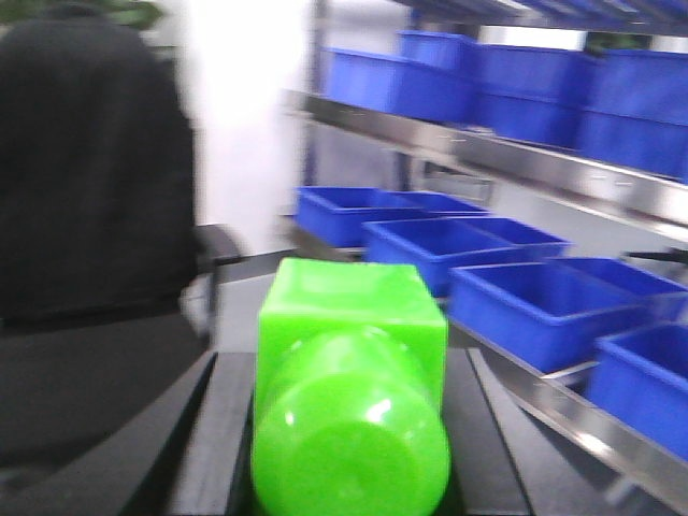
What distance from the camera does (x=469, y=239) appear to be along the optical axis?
210.7 centimetres

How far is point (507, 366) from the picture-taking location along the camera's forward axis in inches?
55.49

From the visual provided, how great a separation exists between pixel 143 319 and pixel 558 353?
1.061m

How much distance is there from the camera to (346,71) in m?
1.842

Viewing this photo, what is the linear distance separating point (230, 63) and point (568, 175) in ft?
4.529

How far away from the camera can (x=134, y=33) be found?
126.9 cm

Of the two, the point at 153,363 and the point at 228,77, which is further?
the point at 228,77

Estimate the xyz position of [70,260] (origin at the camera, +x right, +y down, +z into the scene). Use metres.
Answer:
(-0.648, 0.065, 1.325)

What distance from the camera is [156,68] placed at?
1361 millimetres

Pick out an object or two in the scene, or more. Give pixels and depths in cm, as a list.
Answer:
- bright green block (349,376): 8.0 cm

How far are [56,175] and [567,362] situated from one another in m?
1.296

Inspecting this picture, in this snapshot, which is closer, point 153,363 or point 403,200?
point 153,363

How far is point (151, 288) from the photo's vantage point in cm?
144.2

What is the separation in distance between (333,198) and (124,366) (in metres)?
1.268

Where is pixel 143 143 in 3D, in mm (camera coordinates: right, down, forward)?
(-478, -231, 1355)

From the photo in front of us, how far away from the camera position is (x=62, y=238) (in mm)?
1303

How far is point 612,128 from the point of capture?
1113mm
